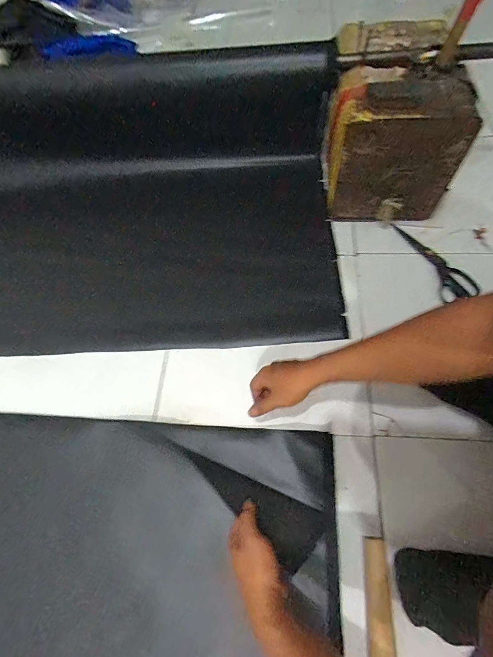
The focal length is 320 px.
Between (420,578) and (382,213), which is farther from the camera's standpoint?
(382,213)

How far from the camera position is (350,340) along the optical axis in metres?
0.623

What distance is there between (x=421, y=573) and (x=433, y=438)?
0.646 feet

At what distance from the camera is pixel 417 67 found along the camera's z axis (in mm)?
557

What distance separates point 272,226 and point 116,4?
1.313m

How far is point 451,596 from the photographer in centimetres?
43.1

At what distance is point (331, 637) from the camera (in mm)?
396

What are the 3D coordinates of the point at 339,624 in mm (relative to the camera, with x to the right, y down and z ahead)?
(123, 393, 411)

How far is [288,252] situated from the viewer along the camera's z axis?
0.699 meters

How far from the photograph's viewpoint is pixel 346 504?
0.498 m

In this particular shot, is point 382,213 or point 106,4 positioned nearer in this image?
point 382,213

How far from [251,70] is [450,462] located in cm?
83.8

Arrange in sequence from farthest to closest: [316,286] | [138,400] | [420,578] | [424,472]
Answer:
[316,286] > [138,400] > [424,472] > [420,578]

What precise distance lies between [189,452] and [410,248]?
2.045 ft

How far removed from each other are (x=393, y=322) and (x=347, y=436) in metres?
0.255

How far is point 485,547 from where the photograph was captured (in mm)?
446

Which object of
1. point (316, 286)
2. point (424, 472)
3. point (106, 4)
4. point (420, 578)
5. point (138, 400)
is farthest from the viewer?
point (106, 4)

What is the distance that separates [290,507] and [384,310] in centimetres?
41.5

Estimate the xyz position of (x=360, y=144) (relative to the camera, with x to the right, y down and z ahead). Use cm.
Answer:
(21.2, -34.2, 59.1)

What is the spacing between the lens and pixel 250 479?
51.3 cm

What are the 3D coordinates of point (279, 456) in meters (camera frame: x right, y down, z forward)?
(0.055, 0.216, 0.531)

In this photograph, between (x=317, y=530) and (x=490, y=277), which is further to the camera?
(x=490, y=277)

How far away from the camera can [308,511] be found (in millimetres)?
487
